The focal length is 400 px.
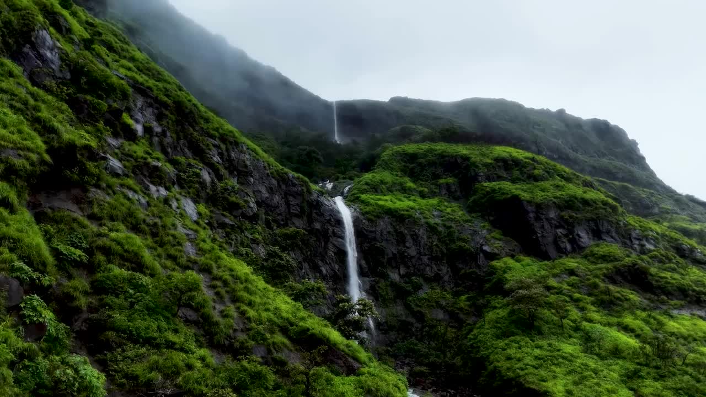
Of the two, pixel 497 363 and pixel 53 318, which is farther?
pixel 497 363

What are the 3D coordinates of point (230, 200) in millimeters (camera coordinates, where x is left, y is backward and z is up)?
(9079, -29750, -184)

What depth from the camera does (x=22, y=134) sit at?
1627cm

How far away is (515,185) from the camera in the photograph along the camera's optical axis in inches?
2149

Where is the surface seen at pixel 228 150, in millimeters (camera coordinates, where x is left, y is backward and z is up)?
(10563, -34000, 4052)

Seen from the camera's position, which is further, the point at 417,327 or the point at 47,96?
the point at 417,327

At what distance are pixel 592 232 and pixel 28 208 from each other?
51487 mm

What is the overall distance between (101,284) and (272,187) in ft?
74.3

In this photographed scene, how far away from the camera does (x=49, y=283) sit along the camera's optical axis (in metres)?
12.3

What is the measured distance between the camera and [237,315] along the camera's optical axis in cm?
1866

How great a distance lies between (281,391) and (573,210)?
45818mm

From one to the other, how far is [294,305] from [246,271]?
3437mm

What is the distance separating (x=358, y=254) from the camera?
41156mm

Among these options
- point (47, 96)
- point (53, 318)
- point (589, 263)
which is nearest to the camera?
point (53, 318)

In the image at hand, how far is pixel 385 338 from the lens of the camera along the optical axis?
3516 centimetres

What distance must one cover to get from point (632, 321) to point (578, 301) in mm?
4150

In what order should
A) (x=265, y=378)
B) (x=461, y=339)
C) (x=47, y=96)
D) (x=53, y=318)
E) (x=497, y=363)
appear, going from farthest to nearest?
(x=461, y=339) > (x=497, y=363) > (x=47, y=96) > (x=265, y=378) > (x=53, y=318)

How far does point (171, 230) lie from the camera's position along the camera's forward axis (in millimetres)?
20969

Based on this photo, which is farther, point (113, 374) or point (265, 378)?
point (265, 378)

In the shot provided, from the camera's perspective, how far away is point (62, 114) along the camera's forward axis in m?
20.5

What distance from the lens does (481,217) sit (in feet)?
168

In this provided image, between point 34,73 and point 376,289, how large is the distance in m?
30.3

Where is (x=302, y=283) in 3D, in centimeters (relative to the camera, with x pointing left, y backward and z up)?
(375, -2975, -633)
